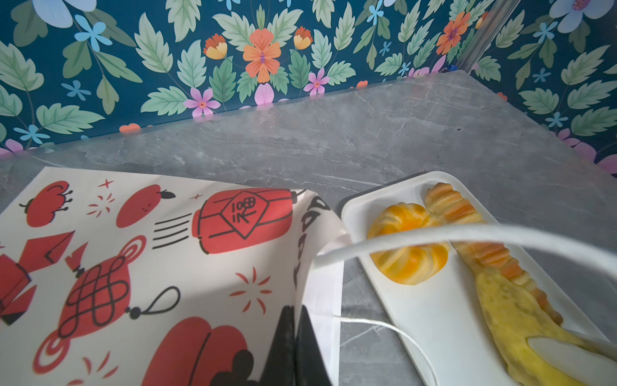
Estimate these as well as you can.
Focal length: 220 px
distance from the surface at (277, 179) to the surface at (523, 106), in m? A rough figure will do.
Best guess: 0.67m.
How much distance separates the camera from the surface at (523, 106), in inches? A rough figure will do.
Roughly 22in from the viewpoint.
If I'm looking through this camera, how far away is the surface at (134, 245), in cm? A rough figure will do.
Close to 19cm.
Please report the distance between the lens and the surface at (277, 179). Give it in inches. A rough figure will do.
Maybe 13in.
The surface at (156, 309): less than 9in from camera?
yes
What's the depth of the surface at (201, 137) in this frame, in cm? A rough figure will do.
Depth: 37cm.
